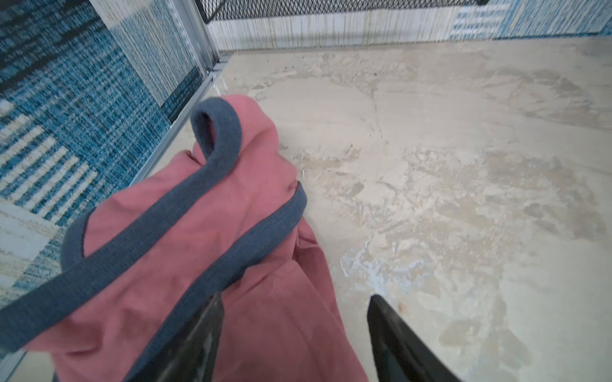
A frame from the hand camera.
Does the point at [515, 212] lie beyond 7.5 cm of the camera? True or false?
true
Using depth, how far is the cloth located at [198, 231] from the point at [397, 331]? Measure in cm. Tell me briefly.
Close to 11.3 cm.
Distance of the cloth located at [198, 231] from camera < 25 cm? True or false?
true
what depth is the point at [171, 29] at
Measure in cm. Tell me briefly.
37.4 cm, roughly.
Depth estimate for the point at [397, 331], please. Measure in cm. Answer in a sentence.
I'd estimate 7.0 cm.
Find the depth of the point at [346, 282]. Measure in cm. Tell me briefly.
Around 16.4 cm.
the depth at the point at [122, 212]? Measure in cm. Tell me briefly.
Close to 15.0 cm.
